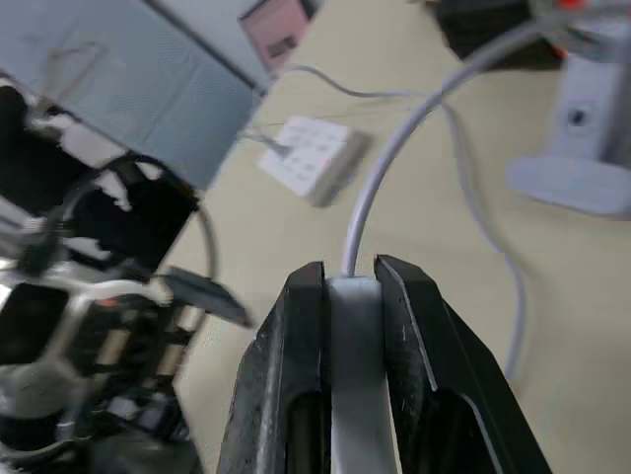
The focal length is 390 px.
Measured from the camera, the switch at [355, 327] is 85 mm away.
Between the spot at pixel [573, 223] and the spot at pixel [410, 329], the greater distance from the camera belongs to the spot at pixel [573, 223].
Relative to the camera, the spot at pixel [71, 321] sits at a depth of 213 mm.
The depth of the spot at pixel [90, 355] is 221 mm.
